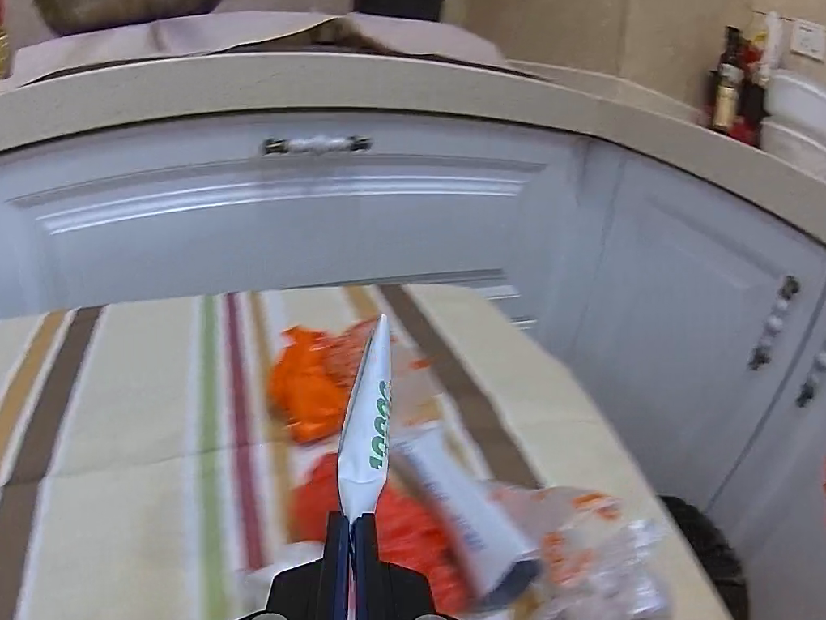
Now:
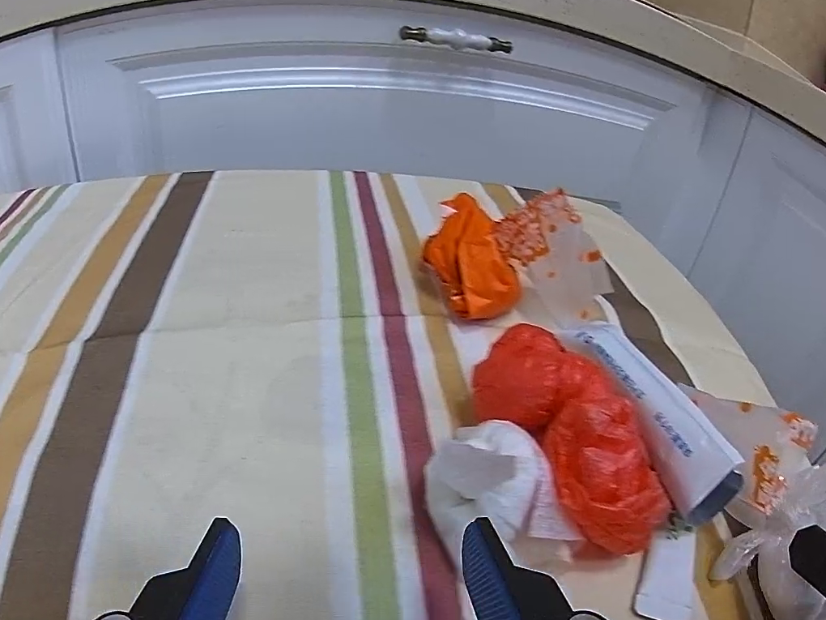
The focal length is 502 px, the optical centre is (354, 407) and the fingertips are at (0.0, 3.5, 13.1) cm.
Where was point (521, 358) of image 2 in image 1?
[321, 489]
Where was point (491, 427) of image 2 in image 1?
[305, 545]
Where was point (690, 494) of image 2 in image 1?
[483, 584]
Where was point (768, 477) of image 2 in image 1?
[559, 557]
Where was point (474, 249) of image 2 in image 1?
[304, 379]
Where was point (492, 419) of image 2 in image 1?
[305, 539]
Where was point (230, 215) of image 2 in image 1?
[116, 356]
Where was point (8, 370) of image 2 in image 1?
out of view
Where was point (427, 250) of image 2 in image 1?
[268, 384]
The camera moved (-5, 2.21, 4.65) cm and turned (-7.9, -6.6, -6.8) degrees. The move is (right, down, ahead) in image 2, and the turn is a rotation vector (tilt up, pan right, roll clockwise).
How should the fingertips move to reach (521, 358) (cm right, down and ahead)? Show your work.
Match in image 1: (321, 489)
Lens distortion: small
With the camera's turn undone = (321, 489) rotated by (7.9, 6.6, 6.8) degrees = (374, 418)
Shift in x = 374 − 521 = -147 px
Pixels from centre = 374 − 354 = 20 px
Depth = (focal length × move right − pixels from centre × move ahead) / shift = (502 × (-5) − 20 × 4.65) / (-147) = (-2510 − 93) / (-147) = -2603 / (-147) = 17.7 cm
Right of the camera ≈ 6.2 cm
Down from the camera ≈ -1.8 cm
From the fingertips = (right, down, depth) − fingertips = (6.2, -1.8, 17.7) − (0.0, 3.5, 13.1) = (6.2, -5.3, 4.6) cm
Between the fingers? no
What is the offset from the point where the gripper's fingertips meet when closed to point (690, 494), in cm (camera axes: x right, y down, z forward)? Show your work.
Match in image 1: (483, 584)
Lens distortion: too large to triangulate
Depth ≈ 14.5 cm
Right of the camera ≈ 11.8 cm
Down from the camera ≈ 3.1 cm
From the fingertips = (right, down, depth) − fingertips = (11.8, 3.1, 14.5) − (0.0, 3.5, 13.1) = (11.8, -0.4, 1.4) cm
Between the fingers? no
